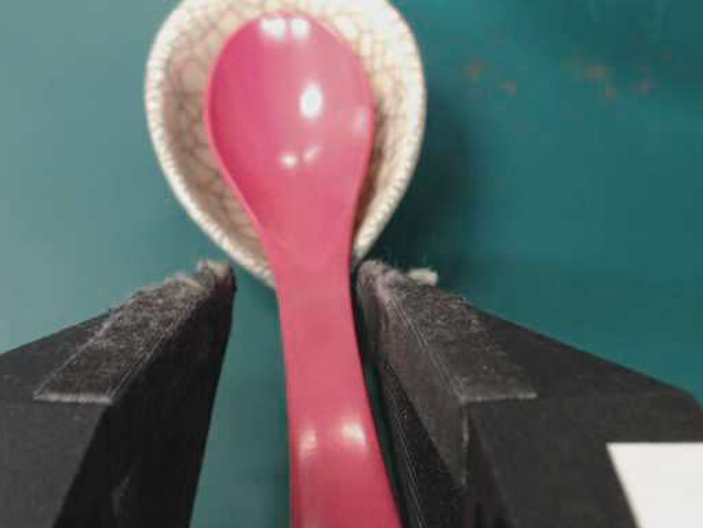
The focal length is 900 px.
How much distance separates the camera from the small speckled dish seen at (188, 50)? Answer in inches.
It's roughly 8.1 inches from the lens.
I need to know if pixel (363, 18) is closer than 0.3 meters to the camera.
Yes
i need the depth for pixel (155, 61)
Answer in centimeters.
20.1 centimeters.
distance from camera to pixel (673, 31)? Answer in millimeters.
I'd say 244 millimeters.
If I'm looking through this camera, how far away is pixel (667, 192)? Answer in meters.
Roughly 0.216 meters.
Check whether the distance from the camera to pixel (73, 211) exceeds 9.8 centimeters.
Yes
